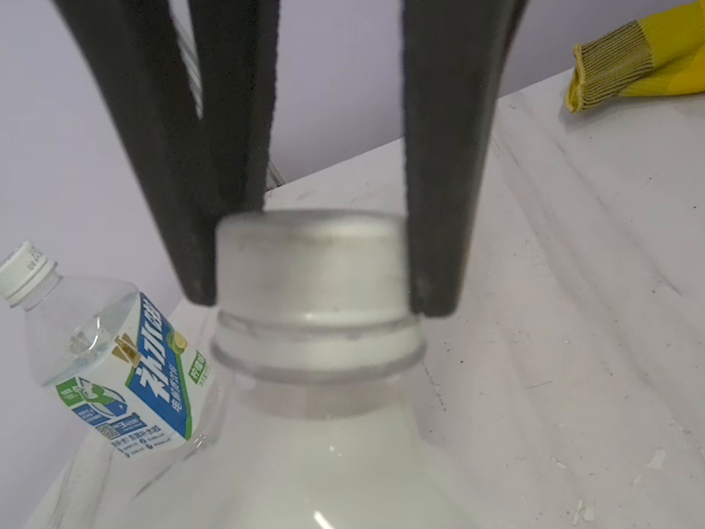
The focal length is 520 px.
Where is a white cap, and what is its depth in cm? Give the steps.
Position in the image: (22, 271)
Edge pixels: (0, 293), (41, 252)
Size in pixels = sqrt((41 - 0)^2 + (293 - 252)^2) = 58 px
Real size: about 2.9 cm
Depth = focal length * real size / size in pixels = 520 * 2.9 / 58 = 26.0 cm
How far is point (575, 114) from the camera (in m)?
0.439
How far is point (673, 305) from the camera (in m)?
0.267
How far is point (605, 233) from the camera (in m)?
0.328
